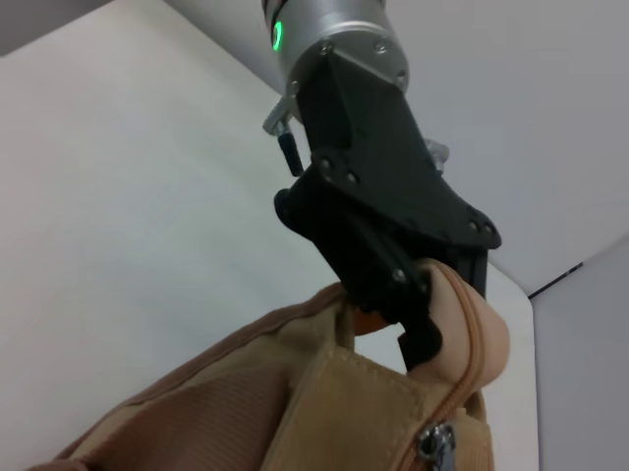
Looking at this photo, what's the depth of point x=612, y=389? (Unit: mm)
565 mm.
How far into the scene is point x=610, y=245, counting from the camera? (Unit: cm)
69.5 cm.
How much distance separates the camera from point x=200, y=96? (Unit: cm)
59.9 cm.
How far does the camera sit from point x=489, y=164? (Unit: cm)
69.5 cm.
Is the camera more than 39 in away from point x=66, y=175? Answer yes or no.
No.
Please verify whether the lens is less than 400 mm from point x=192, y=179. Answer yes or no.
No.
